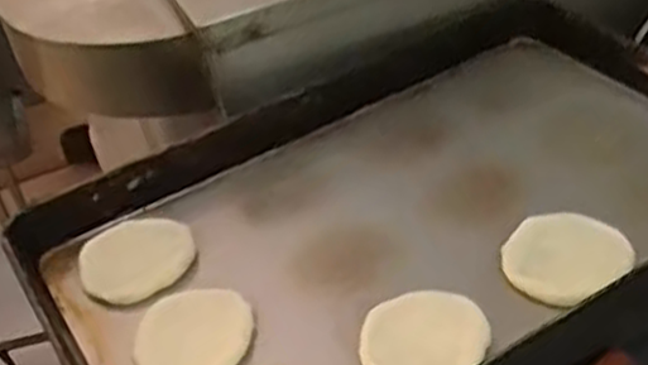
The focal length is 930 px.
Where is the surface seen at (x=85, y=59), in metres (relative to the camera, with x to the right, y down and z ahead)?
(-0.246, -0.126, 0.975)

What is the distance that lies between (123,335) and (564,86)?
495mm

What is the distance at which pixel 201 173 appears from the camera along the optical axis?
90.1cm

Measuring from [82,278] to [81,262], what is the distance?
21 mm

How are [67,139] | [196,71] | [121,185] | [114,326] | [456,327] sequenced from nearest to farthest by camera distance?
[456,327] → [114,326] → [121,185] → [196,71] → [67,139]

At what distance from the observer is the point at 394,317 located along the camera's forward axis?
68.5 centimetres

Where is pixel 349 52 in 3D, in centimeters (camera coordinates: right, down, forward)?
(2.6, -13.5, 96.2)

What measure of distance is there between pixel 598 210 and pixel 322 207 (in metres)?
0.248

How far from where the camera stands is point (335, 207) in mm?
853

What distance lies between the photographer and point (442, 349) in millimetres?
677

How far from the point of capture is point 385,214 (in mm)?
827

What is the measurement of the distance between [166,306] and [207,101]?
32.1 cm

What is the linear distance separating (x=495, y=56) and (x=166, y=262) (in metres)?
0.429

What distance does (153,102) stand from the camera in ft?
3.356

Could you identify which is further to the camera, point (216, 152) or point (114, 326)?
point (216, 152)

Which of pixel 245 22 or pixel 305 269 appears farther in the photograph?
pixel 245 22

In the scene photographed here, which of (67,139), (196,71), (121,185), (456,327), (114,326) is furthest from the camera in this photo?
(67,139)

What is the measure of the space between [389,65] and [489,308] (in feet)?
1.165

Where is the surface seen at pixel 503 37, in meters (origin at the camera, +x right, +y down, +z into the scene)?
(0.197, -0.159, 1.010)

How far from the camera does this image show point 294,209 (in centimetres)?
86.5

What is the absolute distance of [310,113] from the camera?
0.954 metres

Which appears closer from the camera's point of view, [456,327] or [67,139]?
[456,327]

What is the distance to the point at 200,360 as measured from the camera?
0.699 metres
